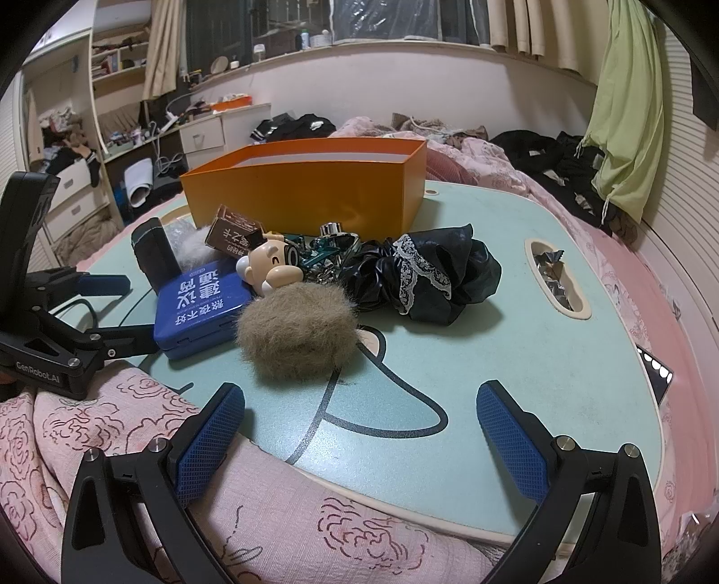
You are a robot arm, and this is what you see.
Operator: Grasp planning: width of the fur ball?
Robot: 2.1 inches
